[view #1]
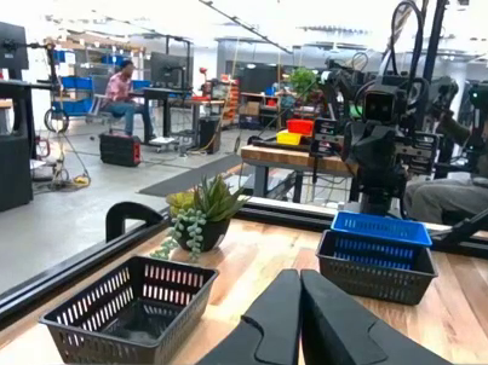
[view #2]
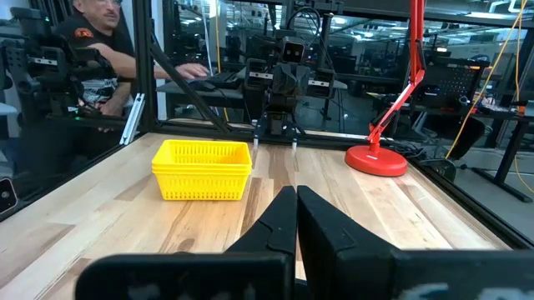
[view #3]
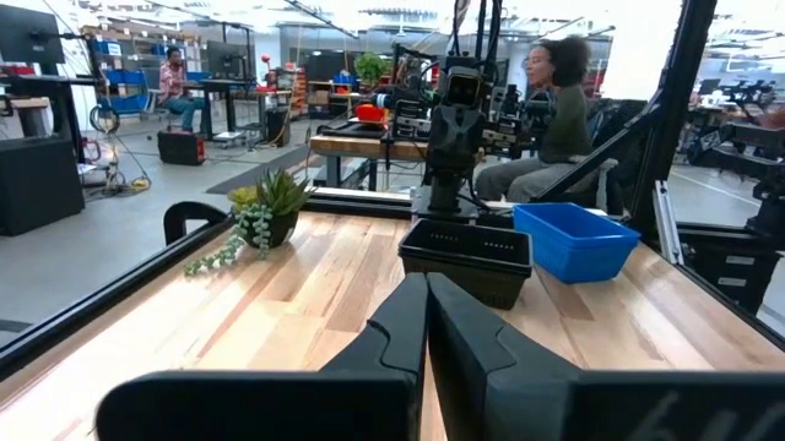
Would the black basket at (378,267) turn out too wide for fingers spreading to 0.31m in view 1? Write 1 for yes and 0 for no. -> 0
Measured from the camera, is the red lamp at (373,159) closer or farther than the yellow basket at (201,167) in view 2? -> farther
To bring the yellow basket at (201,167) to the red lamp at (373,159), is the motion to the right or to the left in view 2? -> right
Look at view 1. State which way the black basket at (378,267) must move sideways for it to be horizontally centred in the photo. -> left
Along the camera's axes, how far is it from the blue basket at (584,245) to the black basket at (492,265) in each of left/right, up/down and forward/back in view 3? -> left 0.135m, then down 0.019m, then back 0.061m
